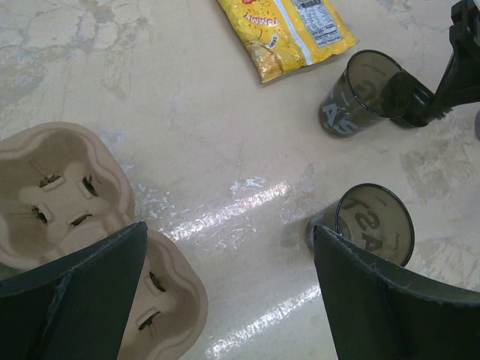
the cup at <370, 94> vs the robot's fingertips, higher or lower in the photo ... higher
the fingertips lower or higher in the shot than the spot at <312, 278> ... higher
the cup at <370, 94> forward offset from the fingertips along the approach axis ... 27 cm
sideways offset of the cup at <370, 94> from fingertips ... right by 18 cm
